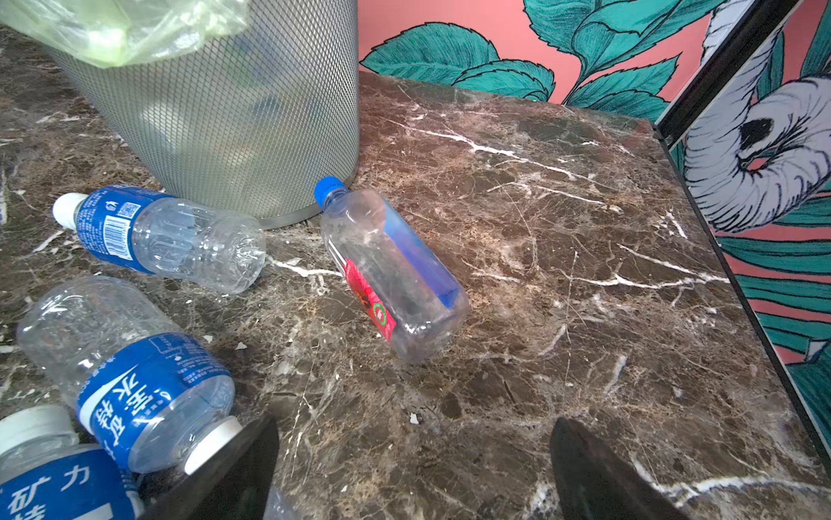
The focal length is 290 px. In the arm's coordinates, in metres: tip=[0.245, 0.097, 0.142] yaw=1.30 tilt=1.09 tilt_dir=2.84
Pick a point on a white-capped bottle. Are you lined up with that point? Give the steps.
White-capped bottle: at (148, 391)
Spot straight below the gripper: (399, 467)
Offset right in the picture ≈ -0.138 m
Offset up in the picture ≈ 0.030 m
Picture right, in the arm's axes = (cos(yaw), sin(yaw)) = (cos(1.30), sin(1.30)) = (0.267, 0.964)
Picture up, in the arm's axes = (-sin(yaw), cos(yaw)) = (-0.964, 0.267)
Move = offset right × picture right + offset up × picture up = -0.138 × (0.267, 0.964) + 0.030 × (-0.964, 0.267) = (-0.066, -0.125) m
Goal = tip + move = (0.245, 0.097) + (-0.066, -0.125) = (0.179, -0.028) m
Distance to move = √((-0.066)² + (-0.125)²) = 0.141 m
Lined up (within 0.02 m)? 0.141 ≥ 0.02, so no
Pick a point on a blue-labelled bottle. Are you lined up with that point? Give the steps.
Blue-labelled bottle: at (411, 295)
Spot straight below the gripper: (399, 467)
Offset right in the picture ≈ 0.006 m
Offset up in the picture ≈ 0.090 m
Picture right, in the arm's axes = (cos(yaw), sin(yaw)) = (cos(1.30), sin(1.30)) = (0.267, 0.964)
Picture up, in the arm's axes = (-sin(yaw), cos(yaw)) = (-0.964, 0.267)
Move = offset right × picture right + offset up × picture up = 0.006 × (0.267, 0.964) + 0.090 × (-0.964, 0.267) = (-0.085, 0.030) m
Goal = tip + move = (0.245, 0.097) + (-0.085, 0.030) = (0.160, 0.127) m
Distance to move = √((-0.085)² + 0.030²) = 0.090 m
Lined up (within 0.02 m)? 0.090 ≥ 0.02, so no
